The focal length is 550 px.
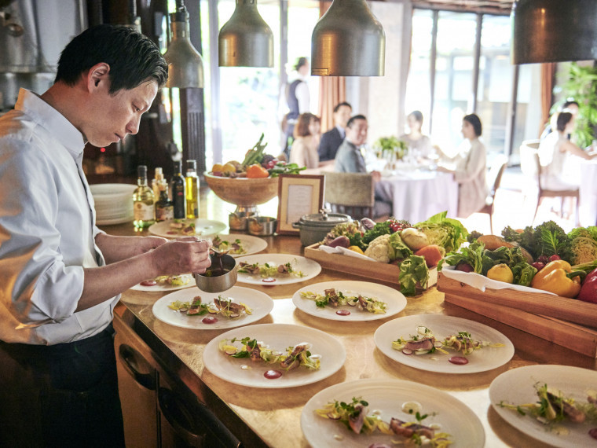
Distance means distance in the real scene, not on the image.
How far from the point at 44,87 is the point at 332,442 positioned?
324 cm

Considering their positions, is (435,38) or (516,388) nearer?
(516,388)

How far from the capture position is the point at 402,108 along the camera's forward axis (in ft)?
29.3

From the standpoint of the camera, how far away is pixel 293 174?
2.48 metres

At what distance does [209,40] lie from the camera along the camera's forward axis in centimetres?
745

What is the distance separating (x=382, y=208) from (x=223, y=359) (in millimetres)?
3889

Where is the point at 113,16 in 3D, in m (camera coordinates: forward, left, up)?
(3.30, 1.11, 1.24)

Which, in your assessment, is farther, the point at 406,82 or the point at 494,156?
the point at 494,156

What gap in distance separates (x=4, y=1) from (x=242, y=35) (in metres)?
1.60

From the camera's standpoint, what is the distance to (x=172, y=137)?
146 inches

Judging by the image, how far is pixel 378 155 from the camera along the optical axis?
5.54 meters

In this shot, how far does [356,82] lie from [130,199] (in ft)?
21.0

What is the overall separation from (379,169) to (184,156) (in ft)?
7.52

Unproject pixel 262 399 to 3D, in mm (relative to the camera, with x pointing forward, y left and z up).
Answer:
(1174, 76, -374)

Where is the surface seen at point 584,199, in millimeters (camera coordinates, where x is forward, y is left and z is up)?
(5570, -2884, 250)

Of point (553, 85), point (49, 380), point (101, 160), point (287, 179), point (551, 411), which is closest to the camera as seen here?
point (551, 411)

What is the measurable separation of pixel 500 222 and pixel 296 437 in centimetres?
628

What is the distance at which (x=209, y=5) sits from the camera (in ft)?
24.1

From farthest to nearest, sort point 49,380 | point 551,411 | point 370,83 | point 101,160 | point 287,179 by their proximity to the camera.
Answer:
point 370,83, point 101,160, point 287,179, point 49,380, point 551,411

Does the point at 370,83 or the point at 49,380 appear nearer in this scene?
the point at 49,380

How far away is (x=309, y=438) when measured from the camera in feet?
3.21

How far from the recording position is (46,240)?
4.01ft

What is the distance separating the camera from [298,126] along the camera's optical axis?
577cm
